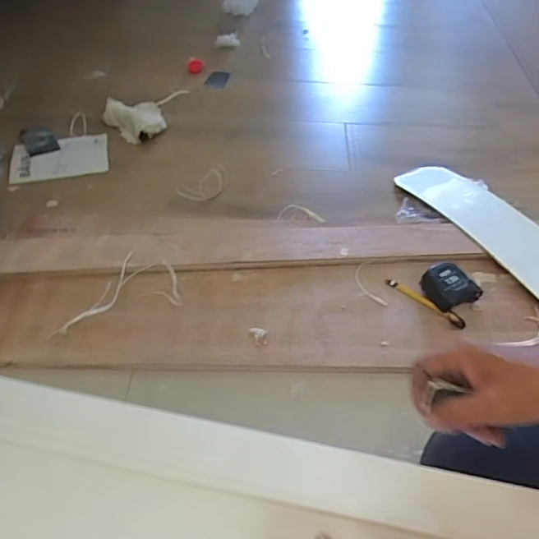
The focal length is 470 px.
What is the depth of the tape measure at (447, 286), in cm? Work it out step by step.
Edge pixels: (432, 266), (472, 303)
Physical size ≈ 9.6 cm
Apparent size = √((472 - 432)² + (303 - 266)²) = 54 px
Depth = focal length · physical size / apparent size = 470 · 9.6 / 54 = 83.6 cm
